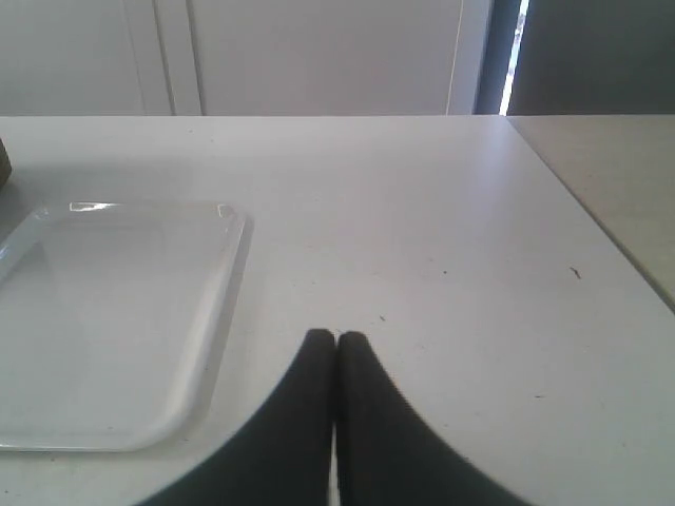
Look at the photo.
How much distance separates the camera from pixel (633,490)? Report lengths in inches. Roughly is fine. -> Roughly 10 inches.
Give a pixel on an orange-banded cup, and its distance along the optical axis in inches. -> No orange-banded cup in view, so I can't say.
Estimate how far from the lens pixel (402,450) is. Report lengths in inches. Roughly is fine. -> Looks like 3 inches.
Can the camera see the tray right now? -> Yes
